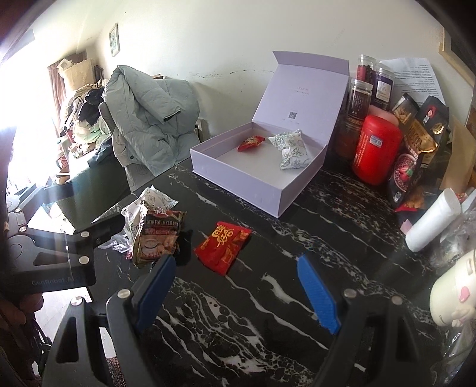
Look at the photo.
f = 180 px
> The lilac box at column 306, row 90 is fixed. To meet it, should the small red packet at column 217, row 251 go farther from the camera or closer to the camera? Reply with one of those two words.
Farther
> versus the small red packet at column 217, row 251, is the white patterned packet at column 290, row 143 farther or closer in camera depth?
Farther
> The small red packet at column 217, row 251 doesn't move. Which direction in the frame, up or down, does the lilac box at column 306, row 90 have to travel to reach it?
Down
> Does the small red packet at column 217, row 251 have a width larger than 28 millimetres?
Yep
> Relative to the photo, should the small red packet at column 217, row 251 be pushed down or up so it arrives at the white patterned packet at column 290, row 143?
Up
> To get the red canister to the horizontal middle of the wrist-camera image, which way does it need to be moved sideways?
Left
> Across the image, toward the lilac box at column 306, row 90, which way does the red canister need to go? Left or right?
Left
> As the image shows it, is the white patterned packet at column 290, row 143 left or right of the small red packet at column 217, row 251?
Right
